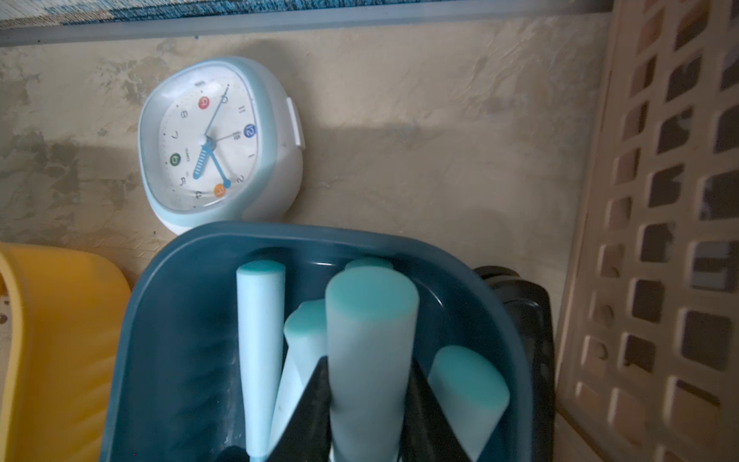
How far into the scene is pixel x=616, y=215, counting from the camera in centimeters?

12.3

Estimate the distance between the camera and pixel x=331, y=446. I need it in centimeters.

7.8

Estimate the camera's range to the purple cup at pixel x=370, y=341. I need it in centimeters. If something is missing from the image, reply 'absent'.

absent

Where in the image do you see a dark blue box, and how far from the camera (in centimeters)? If something is missing from the image, reply 'absent'.

x=190, y=321, 13.9 centimeters

